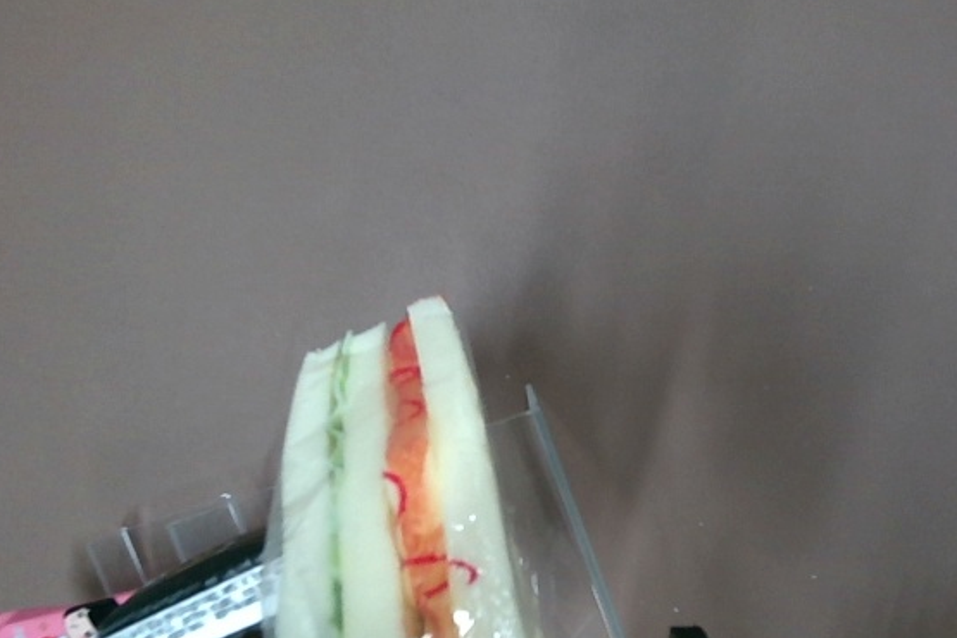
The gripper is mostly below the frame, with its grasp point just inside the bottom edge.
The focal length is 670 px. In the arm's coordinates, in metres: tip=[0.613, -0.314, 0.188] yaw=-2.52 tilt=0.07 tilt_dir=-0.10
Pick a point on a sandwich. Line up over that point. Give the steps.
Sandwich: pixel (416, 612)
Where the gripper would land: (481, 634)
Error right in the picture ~ -0.011 m
Error up in the picture ~ 0.014 m
Picture right, in the arm's axes = (cos(yaw), sin(yaw)) = (cos(-2.52), sin(-2.52)) = (-0.813, -0.582)
Picture up, in the arm's axes = (-sin(yaw), cos(yaw)) = (0.582, -0.813)
Move = error right * picture right + error up * picture up = -0.011 * (-0.813, -0.582) + 0.014 * (0.582, -0.813) = (0.017, -0.005) m
Target = tip + move = (0.613, -0.314) + (0.017, -0.005) = (0.630, -0.319) m
Length of the move = sqrt(0.017**2 + (-0.005)**2) = 0.018 m
Lined up already (within 0.02 m)? 0.018 < 0.02, so yes
